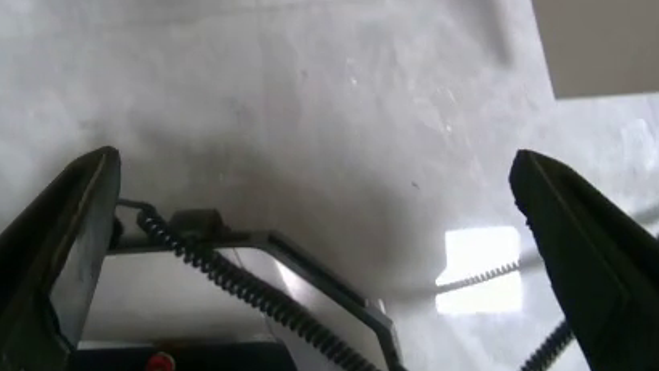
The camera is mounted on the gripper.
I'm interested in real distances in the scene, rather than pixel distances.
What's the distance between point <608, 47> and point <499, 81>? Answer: The real-world distance between point <608, 47> and point <499, 81> is approximately 24.5 centimeters.
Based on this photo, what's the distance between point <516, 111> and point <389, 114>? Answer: The 3D distance between point <516, 111> and point <389, 114> comes to 16.2 centimeters.
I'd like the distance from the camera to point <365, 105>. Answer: The camera depth at point <365, 105> is 70.1 centimeters.
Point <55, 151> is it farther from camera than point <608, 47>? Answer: yes
